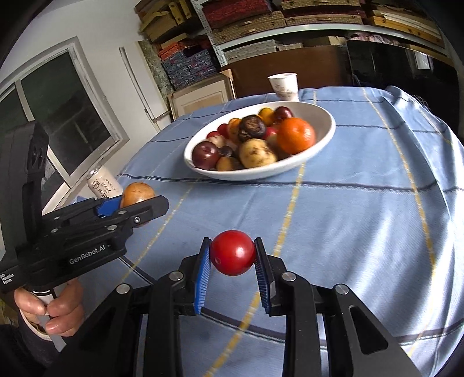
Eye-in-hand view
1. is the red tomato seen at (232,254) too wide for a gripper opening of 4 centimetres? Write 1 for yes and 0 for no.
0
2. In the picture, would the red tomato seen at (232,254) be moved right or left to get to the bowl seen at (319,118)?
right
3. Toward the red tomato seen at (232,254): does the red round fruit seen at (268,130) go closer to the camera or farther from the camera?
closer
